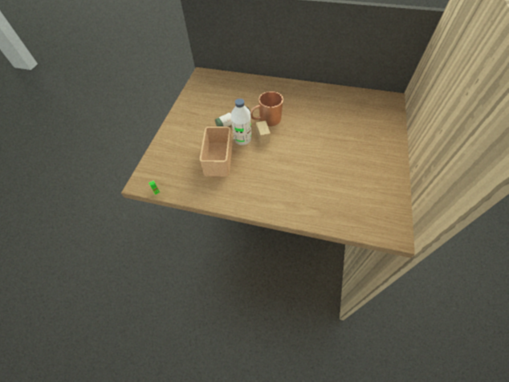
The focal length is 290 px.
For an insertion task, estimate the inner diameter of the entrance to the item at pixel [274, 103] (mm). 84 millimeters.
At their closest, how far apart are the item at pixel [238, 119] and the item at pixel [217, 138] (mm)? 13 millimeters.
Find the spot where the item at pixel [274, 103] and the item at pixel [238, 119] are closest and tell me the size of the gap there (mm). 42 millimeters.
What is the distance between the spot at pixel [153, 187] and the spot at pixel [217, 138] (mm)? 288 millimeters.
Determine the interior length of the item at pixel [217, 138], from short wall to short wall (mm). 146 millimeters.
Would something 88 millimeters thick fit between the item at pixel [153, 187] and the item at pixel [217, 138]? Yes.
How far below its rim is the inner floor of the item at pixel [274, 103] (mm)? 85 millimeters.
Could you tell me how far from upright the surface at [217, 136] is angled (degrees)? 0°.
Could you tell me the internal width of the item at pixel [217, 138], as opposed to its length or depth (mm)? 80 millimeters.
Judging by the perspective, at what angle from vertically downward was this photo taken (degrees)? 34°.
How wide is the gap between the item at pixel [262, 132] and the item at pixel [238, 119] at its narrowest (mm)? 25 millimeters.
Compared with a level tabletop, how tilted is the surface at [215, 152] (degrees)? 0°.
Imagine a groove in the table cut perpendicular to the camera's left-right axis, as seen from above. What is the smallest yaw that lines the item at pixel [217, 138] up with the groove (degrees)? 4°.
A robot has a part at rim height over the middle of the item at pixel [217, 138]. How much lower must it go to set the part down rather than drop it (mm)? 75 millimeters.
